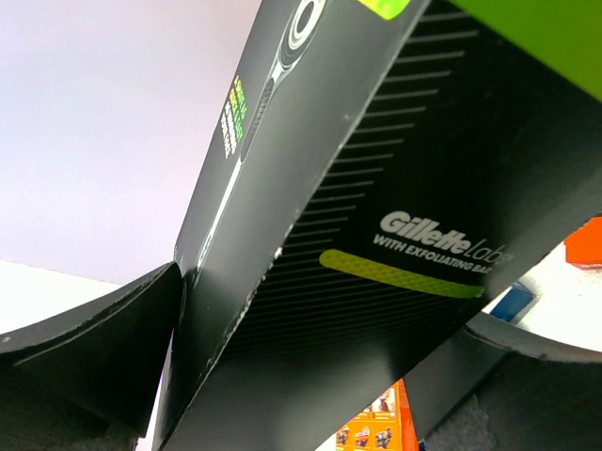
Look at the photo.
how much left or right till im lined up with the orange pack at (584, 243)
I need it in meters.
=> right: 0.226
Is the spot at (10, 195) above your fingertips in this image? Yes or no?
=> Yes.
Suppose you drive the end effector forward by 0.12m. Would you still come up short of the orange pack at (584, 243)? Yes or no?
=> No.
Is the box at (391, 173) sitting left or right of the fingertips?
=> right
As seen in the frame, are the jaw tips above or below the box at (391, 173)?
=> Below.
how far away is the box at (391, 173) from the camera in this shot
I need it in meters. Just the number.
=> 0.052
